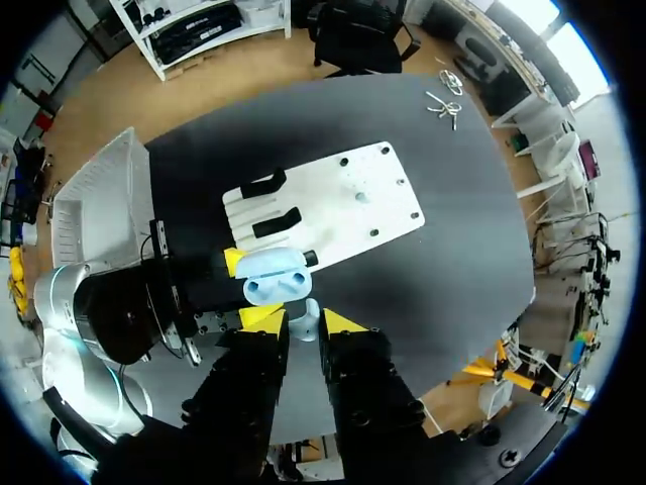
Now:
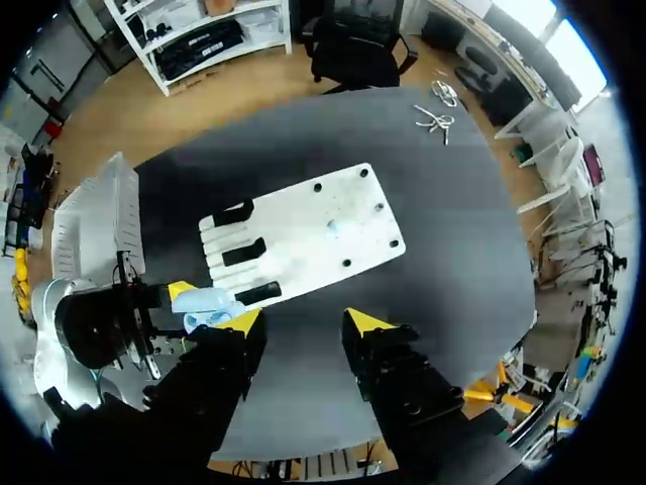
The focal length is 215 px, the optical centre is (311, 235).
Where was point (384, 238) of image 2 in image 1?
[405, 211]
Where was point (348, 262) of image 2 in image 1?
[376, 232]
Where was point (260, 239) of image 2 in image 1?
[295, 209]
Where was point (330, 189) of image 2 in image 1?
[355, 164]
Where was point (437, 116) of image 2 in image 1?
[446, 103]
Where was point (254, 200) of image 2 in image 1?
[286, 171]
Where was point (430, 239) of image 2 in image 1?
[444, 214]
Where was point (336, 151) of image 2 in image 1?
[358, 129]
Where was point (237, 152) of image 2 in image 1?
[260, 126]
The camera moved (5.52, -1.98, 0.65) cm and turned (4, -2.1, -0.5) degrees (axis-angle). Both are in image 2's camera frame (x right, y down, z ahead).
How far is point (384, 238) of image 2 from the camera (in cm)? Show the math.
Match in image 1: (405, 211)
Lens distortion: too large to triangulate
Depth ≈ 31.4 cm
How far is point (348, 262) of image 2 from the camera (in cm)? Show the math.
Match in image 1: (376, 232)
Lens distortion: small
Without the rotation = (376, 232) rotated by (-4, 2.1, 0.5) degrees = (385, 248)
Parallax in x = 385 - 348 = 37 px
Pixels from centre = 385 - 311 = 74 px
Depth = (focal length · move right - pixels from centre · move ahead) / parallax = (215 · 5.52 - 74 · 0.65) / 37 = (1186.8 - 48.1) / 37 = 1138.7 / 37 = 30.8 cm
